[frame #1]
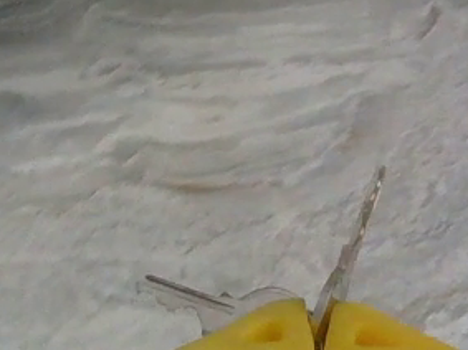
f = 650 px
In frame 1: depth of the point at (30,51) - 18.6 centimeters
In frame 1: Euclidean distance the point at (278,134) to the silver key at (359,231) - 4.0 centimeters
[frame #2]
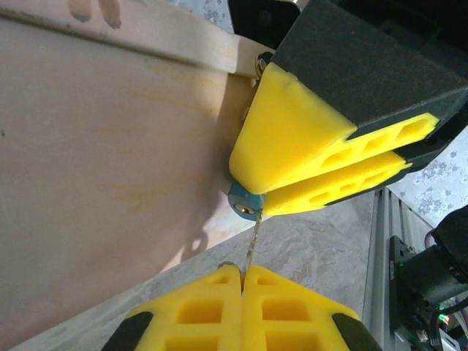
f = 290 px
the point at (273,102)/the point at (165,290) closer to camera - The point at (273,102)
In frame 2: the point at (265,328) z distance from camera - 5.9 centimeters
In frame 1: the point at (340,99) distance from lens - 22.7 centimeters
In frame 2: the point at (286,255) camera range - 31.1 centimeters
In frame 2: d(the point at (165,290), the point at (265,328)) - 16.7 centimeters
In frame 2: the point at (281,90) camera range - 7.9 centimeters
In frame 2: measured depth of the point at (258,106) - 8.3 centimeters
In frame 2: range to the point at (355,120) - 7.2 centimeters
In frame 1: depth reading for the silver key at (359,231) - 20.3 centimeters
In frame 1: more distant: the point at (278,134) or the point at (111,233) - The point at (278,134)
